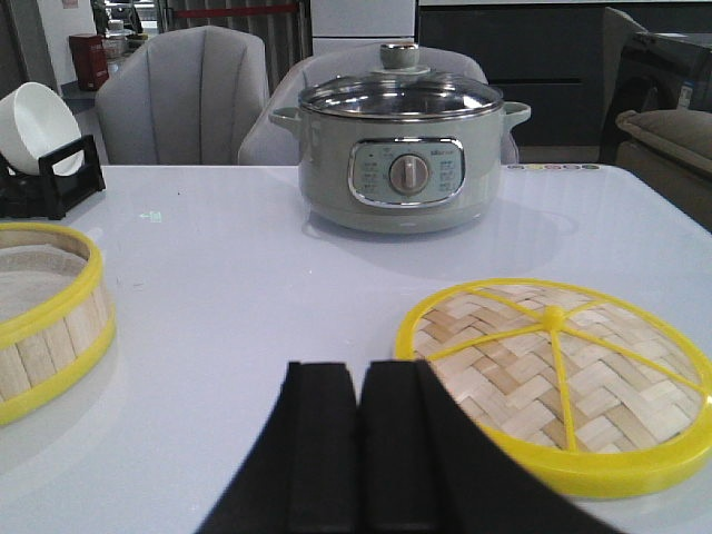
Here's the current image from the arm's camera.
> Is the woven lid at column 553, row 379 or is the spot at column 246, row 233 the farther one from the camera?
A) the spot at column 246, row 233
B) the woven lid at column 553, row 379
A
> Work out which of the spot at column 70, row 354 and the spot at column 303, row 378 is closer to the camera.
A) the spot at column 303, row 378
B) the spot at column 70, row 354
A
> How far is the spot at column 97, row 215 from me, looking through this camera?
A) 49.7 cm
B) 70.1 cm
B
> How far into the scene is the spot at column 229, row 518, counting from the camera?
A) 1.9 cm
B) 3.7 cm
C) 1.0 cm
D) 7.0 cm
D
> If I'm looking through this camera, how far away is the spot at column 307, row 277?
A) 87.7 cm
B) 54.3 cm
B
> Let me know whether the spot at column 665, row 244 is farther from the camera than 30 cm.
A) No
B) Yes
B
> What's the as-the-crow-flies distance from the woven lid at column 553, row 379 to the spot at column 229, row 518?
A) 13.0 cm
B) 31.4 cm
C) 20.2 cm
B
